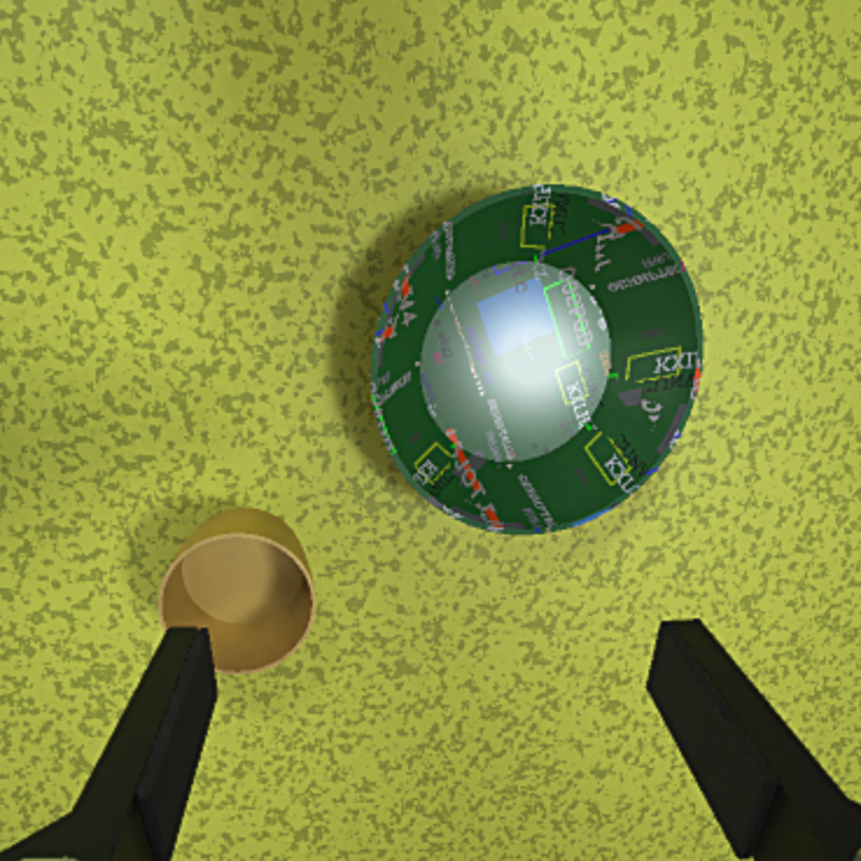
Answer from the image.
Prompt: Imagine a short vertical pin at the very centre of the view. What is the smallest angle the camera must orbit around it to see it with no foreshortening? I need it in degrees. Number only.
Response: 73

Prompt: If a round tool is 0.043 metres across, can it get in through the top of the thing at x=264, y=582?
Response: yes

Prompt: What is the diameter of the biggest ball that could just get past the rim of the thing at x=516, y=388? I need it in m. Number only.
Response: 0.137

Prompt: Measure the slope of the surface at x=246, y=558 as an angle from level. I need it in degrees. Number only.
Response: 0

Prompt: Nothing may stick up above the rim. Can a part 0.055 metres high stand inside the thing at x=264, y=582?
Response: no

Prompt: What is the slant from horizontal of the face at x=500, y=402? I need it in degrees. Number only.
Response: 0

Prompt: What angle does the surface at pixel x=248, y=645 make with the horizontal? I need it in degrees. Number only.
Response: 86

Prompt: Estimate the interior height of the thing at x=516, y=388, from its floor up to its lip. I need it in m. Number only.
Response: 0.030

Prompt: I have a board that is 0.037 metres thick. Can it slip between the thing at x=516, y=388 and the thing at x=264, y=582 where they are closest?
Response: yes

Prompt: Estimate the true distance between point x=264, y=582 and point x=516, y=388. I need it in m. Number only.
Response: 0.148

